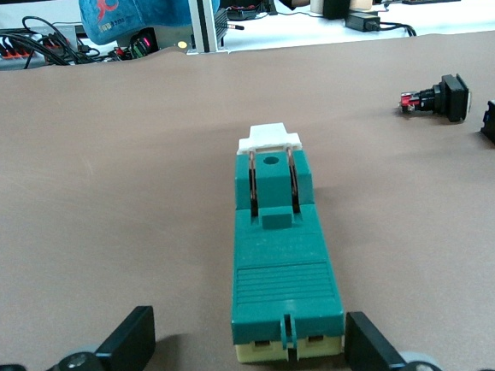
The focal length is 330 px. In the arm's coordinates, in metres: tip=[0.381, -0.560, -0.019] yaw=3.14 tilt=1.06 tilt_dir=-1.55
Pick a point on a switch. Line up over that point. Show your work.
Switch: at (283, 248)
Where the gripper would land: (251, 326)
Error right in the image ~ 0.018 m
Error up in the image ~ 0.013 m
Image right, in the arm's axes = (cos(yaw), sin(yaw)) = (cos(3.14), sin(3.14)) = (-1.000, 0.002)
Image up, in the arm's axes = (-sin(yaw), cos(yaw)) = (-0.002, -1.000)
Move = error right * image right + error up * image up = 0.018 * (-1.000, 0.002) + 0.013 * (-0.002, -1.000) = (-0.018, -0.013) m
Target = tip + move = (0.381, -0.560) + (-0.018, -0.013) = (0.363, -0.573) m
Distance to move = sqrt((-0.018)**2 + (-0.013)**2) = 0.022 m
Lined up before moving (within 0.02 m)? 0.022 >= 0.02, so no
